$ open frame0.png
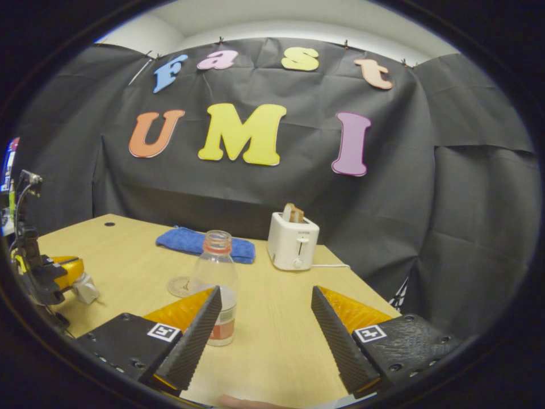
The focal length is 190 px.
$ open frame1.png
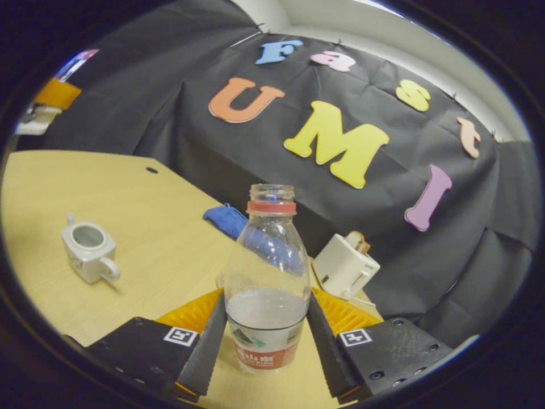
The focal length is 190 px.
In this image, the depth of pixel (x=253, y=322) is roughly 9.1 centimeters.
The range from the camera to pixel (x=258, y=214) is 10.9 centimeters.
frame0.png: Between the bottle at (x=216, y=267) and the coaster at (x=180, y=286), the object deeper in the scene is the coaster.
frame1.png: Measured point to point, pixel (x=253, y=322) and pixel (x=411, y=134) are 94.1 centimeters apart.
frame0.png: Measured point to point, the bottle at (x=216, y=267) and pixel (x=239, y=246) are 46.0 centimeters apart.
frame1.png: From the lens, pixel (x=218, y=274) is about 32.9 centimeters away.
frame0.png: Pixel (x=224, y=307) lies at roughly 17.6 centimeters from the camera.
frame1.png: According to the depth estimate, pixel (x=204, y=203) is 66.4 centimeters from the camera.
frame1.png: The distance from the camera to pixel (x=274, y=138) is 71.3 centimeters.
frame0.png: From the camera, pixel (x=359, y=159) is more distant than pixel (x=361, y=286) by 21.5 centimeters.
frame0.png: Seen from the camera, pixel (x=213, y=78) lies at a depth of 70.7 centimeters.
